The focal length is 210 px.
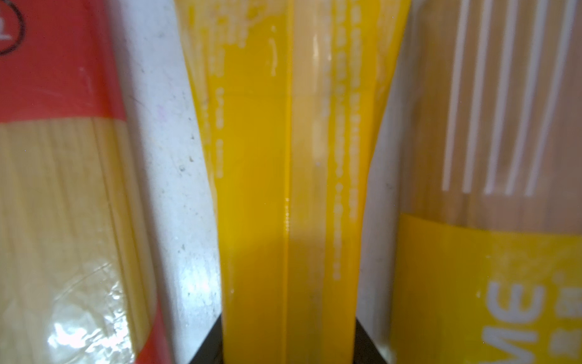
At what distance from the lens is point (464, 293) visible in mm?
72

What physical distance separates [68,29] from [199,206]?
0.266 ft

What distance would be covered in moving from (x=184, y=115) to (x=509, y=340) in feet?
0.477

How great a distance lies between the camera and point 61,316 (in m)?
0.082

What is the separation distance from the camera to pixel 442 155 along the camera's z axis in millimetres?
76

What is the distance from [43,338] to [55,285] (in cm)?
2.1

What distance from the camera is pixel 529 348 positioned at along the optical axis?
0.228 ft

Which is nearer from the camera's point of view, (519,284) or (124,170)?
(519,284)

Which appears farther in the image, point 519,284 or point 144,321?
point 144,321

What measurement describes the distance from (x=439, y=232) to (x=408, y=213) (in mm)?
15

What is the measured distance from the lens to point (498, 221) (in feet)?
0.224

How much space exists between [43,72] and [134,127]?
0.105 feet

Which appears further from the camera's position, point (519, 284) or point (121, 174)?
point (121, 174)

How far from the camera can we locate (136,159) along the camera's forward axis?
0.329 feet

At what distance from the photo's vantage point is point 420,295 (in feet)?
0.270

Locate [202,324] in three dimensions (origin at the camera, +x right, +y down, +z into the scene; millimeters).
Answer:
(-45, 67, 105)

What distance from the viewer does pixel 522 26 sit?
0.209 ft

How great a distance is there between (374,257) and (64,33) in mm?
154

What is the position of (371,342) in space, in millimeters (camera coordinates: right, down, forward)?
(26, 48, 69)

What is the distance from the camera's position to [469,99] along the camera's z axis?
0.231 ft

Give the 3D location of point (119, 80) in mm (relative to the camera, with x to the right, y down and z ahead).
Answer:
(-81, -45, 98)
